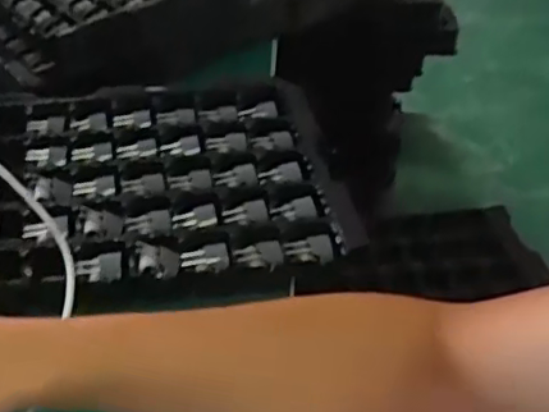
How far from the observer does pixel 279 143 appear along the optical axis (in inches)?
21.89

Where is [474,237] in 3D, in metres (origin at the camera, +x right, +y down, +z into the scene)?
(0.206, 0.033, 0.811)

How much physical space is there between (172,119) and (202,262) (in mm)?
149

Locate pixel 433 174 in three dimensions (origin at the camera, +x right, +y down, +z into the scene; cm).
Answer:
(35.4, -7.0, 175.2)

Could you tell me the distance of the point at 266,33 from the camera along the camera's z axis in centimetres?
71.4

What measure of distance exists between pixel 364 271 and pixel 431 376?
0.361m

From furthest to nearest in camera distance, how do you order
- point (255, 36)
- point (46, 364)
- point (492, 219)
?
point (492, 219) > point (255, 36) > point (46, 364)

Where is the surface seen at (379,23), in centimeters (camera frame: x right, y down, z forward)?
(10.3, -18.2, 77.5)

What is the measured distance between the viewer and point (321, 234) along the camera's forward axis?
0.487 meters

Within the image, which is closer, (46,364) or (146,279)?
(46,364)

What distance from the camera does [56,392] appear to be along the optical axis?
319mm

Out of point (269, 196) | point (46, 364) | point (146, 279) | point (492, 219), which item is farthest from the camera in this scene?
point (492, 219)

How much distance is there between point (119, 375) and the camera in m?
0.336

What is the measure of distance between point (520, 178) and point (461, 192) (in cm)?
13.3

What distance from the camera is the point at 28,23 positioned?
609mm

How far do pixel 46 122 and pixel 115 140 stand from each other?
58 millimetres

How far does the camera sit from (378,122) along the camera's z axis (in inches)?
40.61

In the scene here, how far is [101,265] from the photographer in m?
0.454

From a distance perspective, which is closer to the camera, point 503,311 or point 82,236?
point 503,311

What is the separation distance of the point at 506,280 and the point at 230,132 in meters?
0.343

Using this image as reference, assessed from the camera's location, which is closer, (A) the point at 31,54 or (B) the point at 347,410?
(B) the point at 347,410

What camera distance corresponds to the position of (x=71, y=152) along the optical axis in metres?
0.526

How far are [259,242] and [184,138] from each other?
0.112 metres
